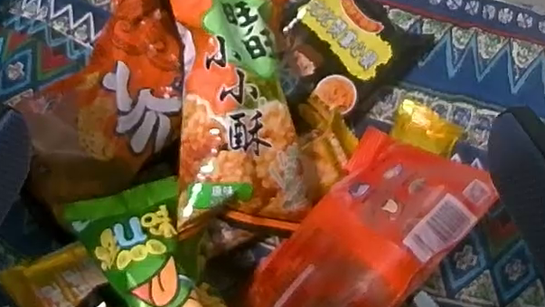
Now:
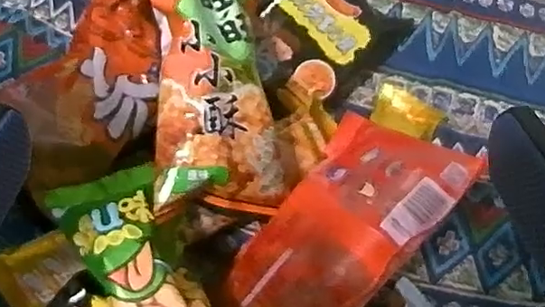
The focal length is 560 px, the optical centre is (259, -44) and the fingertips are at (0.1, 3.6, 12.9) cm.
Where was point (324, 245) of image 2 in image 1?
[347, 262]
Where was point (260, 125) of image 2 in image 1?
[284, 141]
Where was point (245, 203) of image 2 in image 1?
[267, 218]
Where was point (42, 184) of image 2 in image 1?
[59, 196]
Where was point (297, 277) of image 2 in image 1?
[320, 293]
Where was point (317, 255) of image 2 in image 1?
[340, 271]
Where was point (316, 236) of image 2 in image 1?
[339, 252]
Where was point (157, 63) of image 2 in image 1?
[180, 78]
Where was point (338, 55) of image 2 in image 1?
[360, 71]
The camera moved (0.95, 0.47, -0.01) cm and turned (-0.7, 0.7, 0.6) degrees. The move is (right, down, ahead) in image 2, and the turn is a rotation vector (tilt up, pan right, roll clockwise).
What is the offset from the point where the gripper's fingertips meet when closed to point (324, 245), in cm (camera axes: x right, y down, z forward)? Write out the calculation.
Match in image 1: (347, 262)
Lens distortion: too large to triangulate
Depth ≈ 23.4 cm
Right of the camera ≈ 3.0 cm
Down from the camera ≈ 13.4 cm
From the fingertips = (right, down, depth) - fingertips = (3.0, 13.4, 23.4) - (0.1, 3.6, 12.9) = (2.9, 9.8, 10.5) cm
Between the fingers? no
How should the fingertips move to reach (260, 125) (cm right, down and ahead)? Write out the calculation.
Match in image 1: (284, 141)
Lens distortion: small
With the camera's turn undone = (284, 141) rotated by (0.7, -0.7, -0.6) degrees = (279, 133)
Disparity in x = 279 - 260 = 19 px
Pixels from centre = 279 - 259 = 20 px
Depth = (focal length × move right - pixels from centre × move ahead) / disparity = (560 × 0.95 - 20 × (-0.01)) / 19 = (532 - (-0.2)) / 19 = 532.2 / 19 = 28.0 cm
Right of the camera ≈ 0.1 cm
Down from the camera ≈ 8.7 cm
From the fingertips = (right, down, depth) - fingertips = (0.1, 8.7, 28.0) - (0.1, 3.6, 12.9) = (0.0, 5.1, 15.1) cm
Between the fingers? no
